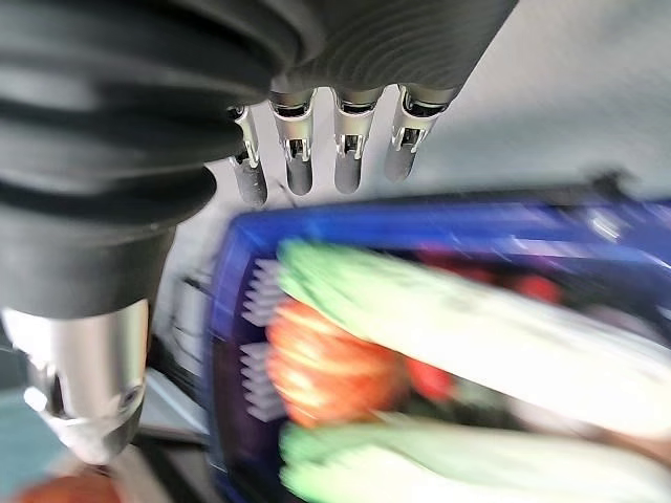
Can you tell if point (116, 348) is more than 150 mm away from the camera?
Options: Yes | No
No

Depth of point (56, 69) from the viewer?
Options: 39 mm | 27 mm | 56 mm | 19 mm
39 mm

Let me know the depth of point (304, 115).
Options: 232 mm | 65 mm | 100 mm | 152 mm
152 mm

